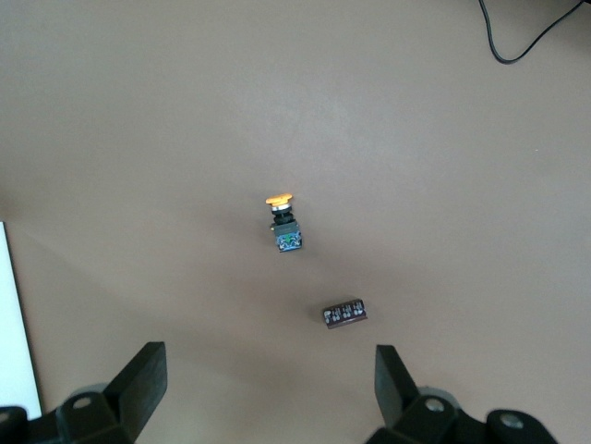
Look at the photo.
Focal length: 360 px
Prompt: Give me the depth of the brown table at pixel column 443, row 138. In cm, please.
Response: Maybe 51.6 cm.

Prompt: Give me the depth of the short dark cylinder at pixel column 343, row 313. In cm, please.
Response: Maybe 53.4 cm.

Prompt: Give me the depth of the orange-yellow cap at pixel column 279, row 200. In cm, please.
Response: Maybe 50.9 cm.

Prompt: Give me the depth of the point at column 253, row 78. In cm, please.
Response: Maybe 51.9 cm.

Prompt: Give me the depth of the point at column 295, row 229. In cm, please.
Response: Maybe 51.9 cm.

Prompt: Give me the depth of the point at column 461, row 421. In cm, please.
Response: Maybe 10.3 cm.

